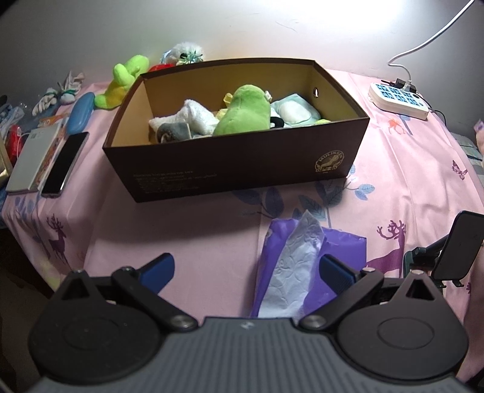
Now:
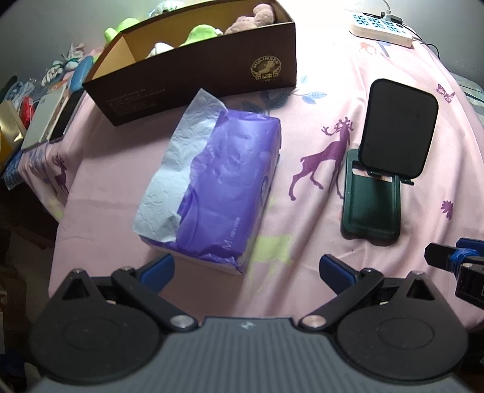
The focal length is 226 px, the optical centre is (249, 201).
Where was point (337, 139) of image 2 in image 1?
[398, 247]
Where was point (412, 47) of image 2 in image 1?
[426, 119]
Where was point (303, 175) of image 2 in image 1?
hidden
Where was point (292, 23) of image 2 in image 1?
[366, 119]
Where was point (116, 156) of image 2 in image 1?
[147, 247]
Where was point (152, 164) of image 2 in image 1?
[204, 268]
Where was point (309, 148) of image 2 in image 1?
[371, 251]
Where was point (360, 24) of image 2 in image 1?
[386, 96]
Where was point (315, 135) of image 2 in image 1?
[373, 236]
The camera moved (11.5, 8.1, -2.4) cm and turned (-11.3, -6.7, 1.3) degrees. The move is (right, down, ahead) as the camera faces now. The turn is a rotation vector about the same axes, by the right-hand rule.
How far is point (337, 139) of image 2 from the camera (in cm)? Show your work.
Match in image 1: (398, 247)
Lens distortion: too large to triangulate
Estimated depth ≈ 25.1 cm
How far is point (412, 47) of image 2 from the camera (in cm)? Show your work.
Match in image 1: (426, 119)
Lens distortion: too large to triangulate
Estimated depth ≈ 36.5 cm
